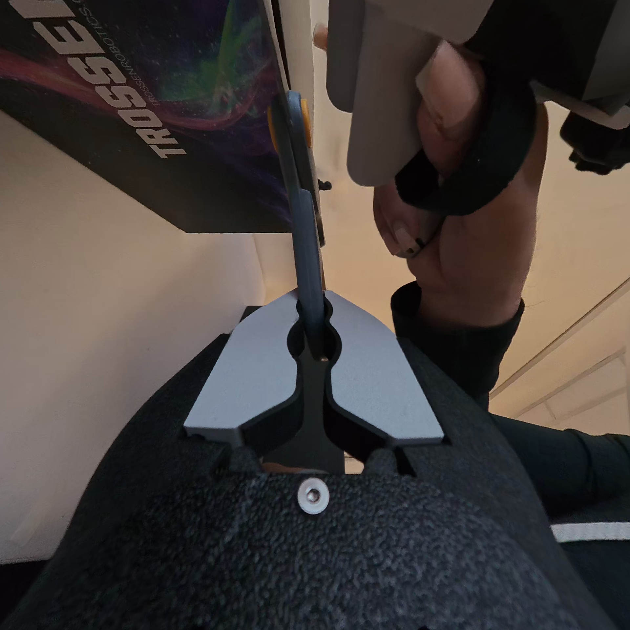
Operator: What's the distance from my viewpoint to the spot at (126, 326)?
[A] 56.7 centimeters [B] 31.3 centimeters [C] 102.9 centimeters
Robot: B
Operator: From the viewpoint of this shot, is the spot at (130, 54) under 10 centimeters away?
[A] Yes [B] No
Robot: B
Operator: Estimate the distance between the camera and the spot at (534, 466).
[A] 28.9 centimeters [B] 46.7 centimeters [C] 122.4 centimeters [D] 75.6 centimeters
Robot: A
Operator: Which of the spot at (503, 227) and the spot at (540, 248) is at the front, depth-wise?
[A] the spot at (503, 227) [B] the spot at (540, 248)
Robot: A
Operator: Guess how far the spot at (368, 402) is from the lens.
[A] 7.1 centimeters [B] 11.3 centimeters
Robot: A
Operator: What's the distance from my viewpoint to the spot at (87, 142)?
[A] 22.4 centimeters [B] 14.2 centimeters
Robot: A
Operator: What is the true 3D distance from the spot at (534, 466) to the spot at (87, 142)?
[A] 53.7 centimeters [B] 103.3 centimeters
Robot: A
